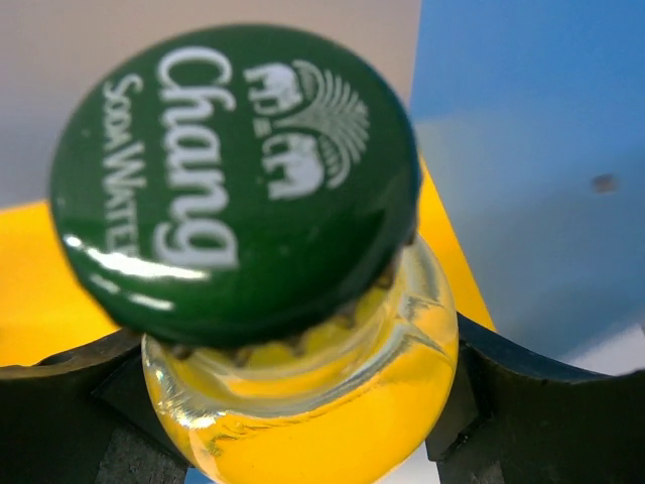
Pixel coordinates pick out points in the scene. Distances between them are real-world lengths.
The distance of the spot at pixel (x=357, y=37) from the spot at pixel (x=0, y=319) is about 11.5 inches.
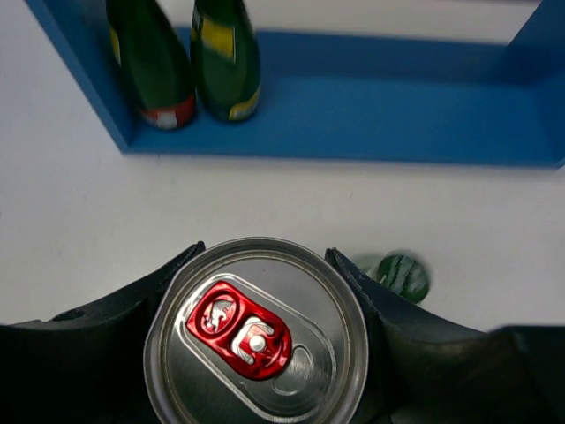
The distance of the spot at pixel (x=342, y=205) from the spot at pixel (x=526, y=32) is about 13.7 inches.
